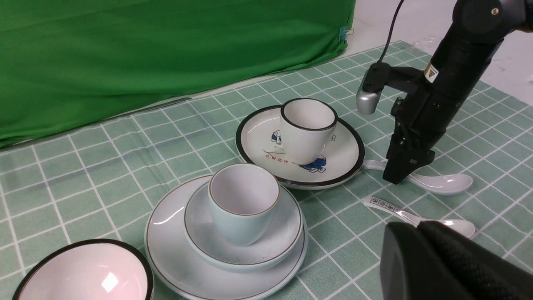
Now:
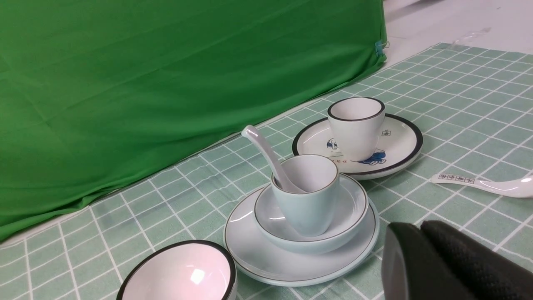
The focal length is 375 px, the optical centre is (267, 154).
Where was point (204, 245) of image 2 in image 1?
[122, 248]
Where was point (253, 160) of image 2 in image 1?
[192, 137]
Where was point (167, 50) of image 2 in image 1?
out of view
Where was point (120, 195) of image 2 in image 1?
[33, 148]
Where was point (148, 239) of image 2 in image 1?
[59, 213]
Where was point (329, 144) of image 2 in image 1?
[274, 137]
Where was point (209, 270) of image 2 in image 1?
[124, 278]
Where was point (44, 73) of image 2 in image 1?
out of view
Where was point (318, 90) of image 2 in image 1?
[273, 66]
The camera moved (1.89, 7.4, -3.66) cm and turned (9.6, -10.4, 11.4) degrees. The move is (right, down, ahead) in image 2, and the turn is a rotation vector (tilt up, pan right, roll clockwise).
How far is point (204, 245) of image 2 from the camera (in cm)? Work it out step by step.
Same point in image 1: (122, 248)
Lens distortion: small
With the camera's turn undone = (122, 248) rotated by (-9.6, 10.4, -11.4) degrees = (217, 333)
Disparity in y = 333 - 245 = 88 px
Pixels from centre = 333 - 154 = 179 px
Depth = (focal length * move down - pixels from centre * move ahead) / disparity = (375 * 7.4 - 179 * (-3.66)) / 88 = (2775 - (-655.14)) / 88 = 3430.14 / 88 = 39.0 cm
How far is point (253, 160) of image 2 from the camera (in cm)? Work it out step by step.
Same point in image 1: (192, 137)
Lens distortion: small
With the camera's turn undone = (192, 137) rotated by (-9.6, 10.4, -11.4) degrees = (265, 208)
Disparity in y = 208 - 160 = 48 px
Pixels from centre = 208 - 154 = 54 px
Depth = (focal length * move down - pixels from centre * move ahead) / disparity = (375 * 7.4 - 54 * (-3.66)) / 48 = (2775 - (-197.64)) / 48 = 2972.64 / 48 = 61.9 cm
